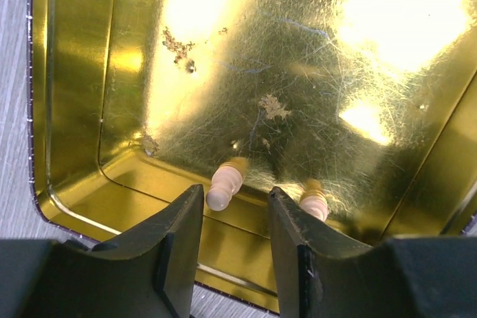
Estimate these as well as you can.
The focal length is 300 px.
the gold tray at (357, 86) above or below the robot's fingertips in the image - Above
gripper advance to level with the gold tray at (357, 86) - 3 cm
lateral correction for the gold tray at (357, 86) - Right
